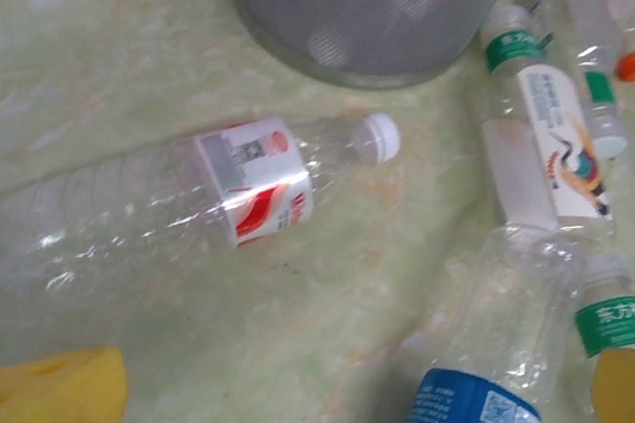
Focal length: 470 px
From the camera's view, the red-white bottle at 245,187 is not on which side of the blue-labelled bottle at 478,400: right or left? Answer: Right
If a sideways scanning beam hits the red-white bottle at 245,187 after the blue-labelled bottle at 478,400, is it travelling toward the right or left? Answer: Left
